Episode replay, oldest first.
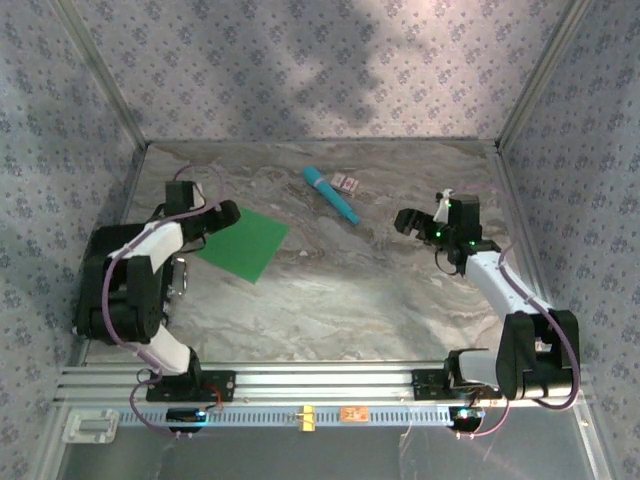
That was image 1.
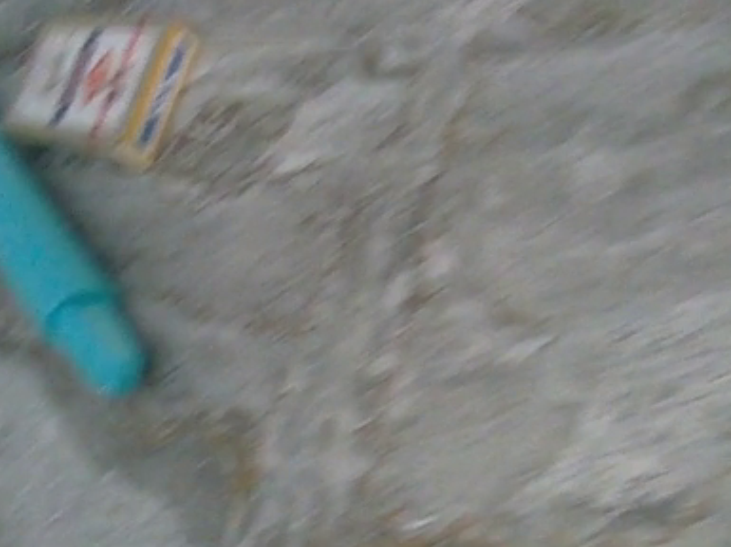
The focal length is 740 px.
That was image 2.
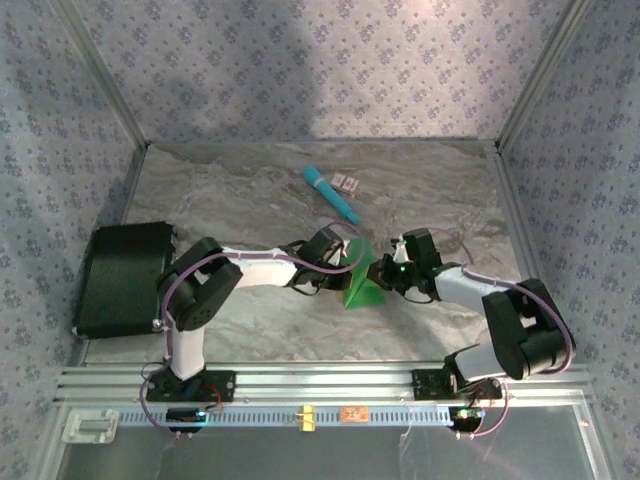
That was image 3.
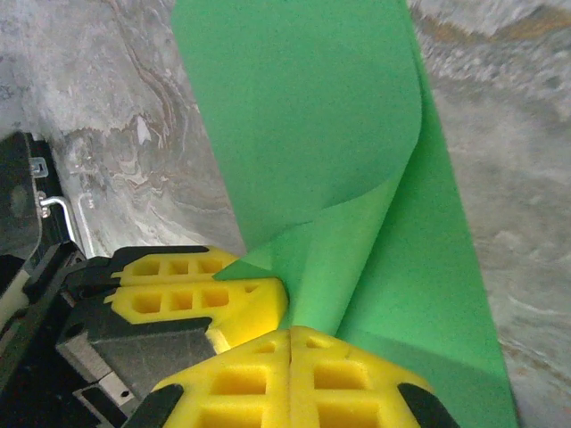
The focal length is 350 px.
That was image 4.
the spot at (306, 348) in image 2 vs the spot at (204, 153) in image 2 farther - the spot at (204, 153) in image 2
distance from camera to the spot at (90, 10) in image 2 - 36.5 centimetres
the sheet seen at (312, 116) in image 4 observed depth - 11.5 centimetres
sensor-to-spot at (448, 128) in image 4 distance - 8.4 centimetres
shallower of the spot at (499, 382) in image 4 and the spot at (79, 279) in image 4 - the spot at (499, 382) in image 4
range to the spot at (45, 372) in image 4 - 10.6 centimetres
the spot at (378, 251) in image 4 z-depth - 10.6 centimetres
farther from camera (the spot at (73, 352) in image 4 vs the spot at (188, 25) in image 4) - the spot at (188, 25) in image 4
